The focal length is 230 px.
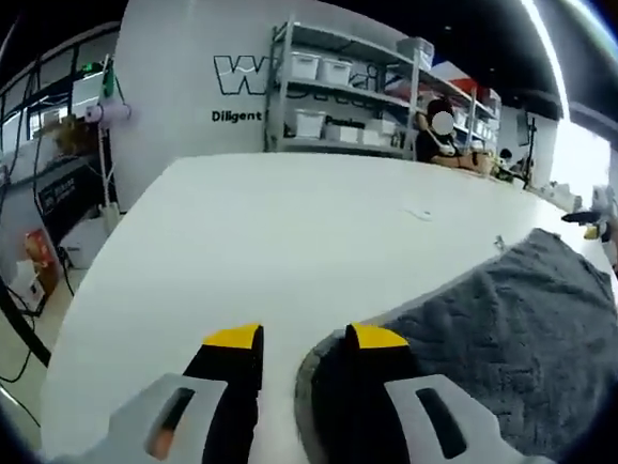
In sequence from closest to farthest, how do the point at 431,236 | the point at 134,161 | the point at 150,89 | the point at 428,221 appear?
the point at 431,236 → the point at 428,221 → the point at 150,89 → the point at 134,161

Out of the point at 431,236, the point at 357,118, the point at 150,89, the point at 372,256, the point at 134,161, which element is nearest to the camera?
the point at 372,256

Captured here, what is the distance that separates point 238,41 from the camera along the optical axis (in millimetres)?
1658

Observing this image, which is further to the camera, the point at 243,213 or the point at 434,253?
the point at 243,213

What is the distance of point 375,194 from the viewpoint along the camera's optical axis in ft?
1.42

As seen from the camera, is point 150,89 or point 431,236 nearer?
point 431,236

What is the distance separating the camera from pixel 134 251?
191mm

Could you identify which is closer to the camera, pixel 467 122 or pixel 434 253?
pixel 434 253

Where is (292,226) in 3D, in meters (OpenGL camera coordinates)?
(-0.020, 0.007, -0.275)

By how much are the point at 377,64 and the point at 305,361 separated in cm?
330.9

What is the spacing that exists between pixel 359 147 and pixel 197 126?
1681 millimetres

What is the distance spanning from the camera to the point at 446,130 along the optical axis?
4.437ft

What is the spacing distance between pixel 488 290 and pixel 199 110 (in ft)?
8.21

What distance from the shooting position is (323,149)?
251.9 cm

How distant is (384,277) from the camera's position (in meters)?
0.20

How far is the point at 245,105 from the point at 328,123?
1017mm

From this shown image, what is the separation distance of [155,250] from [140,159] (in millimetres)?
2332

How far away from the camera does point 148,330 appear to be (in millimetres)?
115

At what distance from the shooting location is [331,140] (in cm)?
206.9

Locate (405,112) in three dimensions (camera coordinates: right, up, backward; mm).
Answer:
(1397, 1691, -2714)

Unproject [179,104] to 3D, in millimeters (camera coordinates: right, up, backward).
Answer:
(-1297, 1277, -1737)

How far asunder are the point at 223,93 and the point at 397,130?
1953mm

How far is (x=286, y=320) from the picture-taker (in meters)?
0.15
